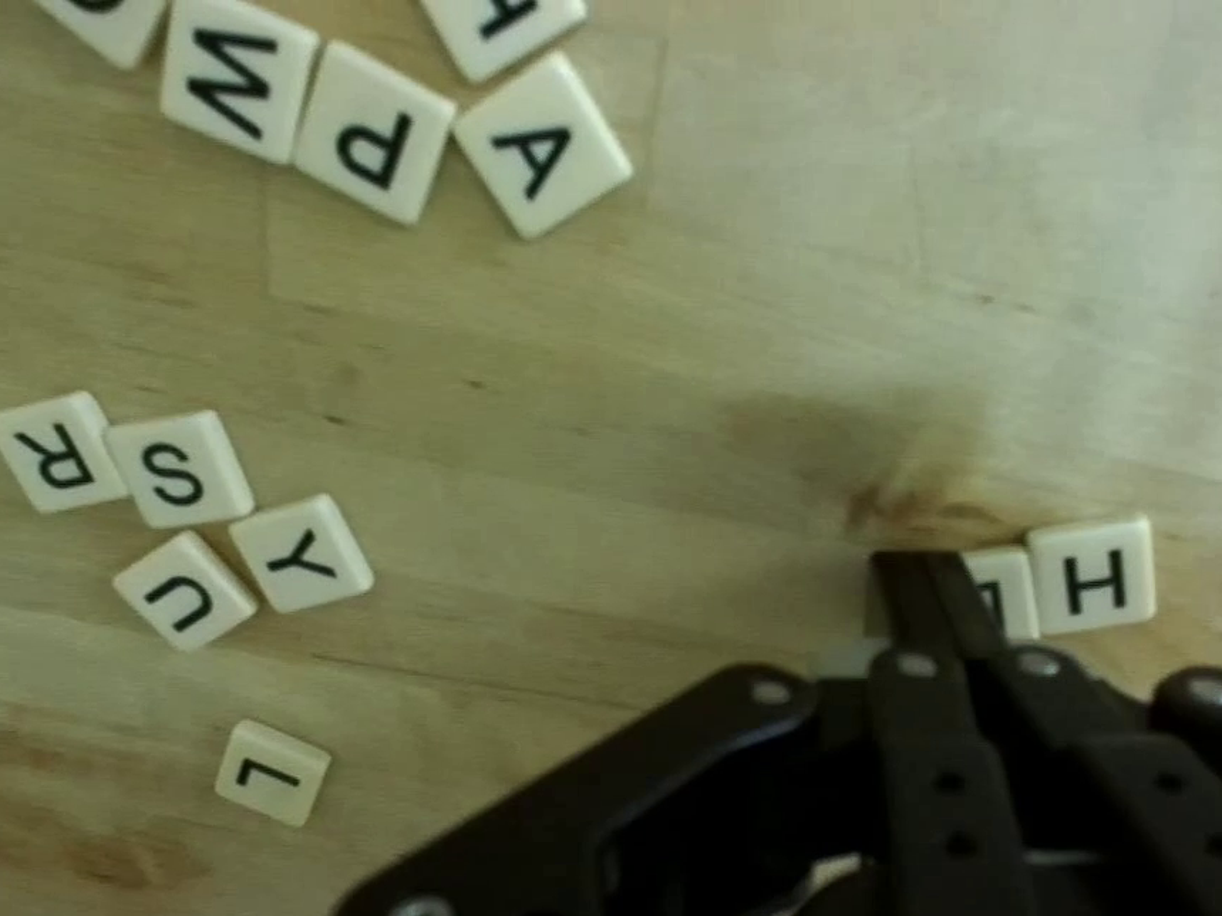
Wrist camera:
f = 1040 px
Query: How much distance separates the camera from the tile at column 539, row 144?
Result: 14.3 cm
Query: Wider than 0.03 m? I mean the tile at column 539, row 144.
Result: no
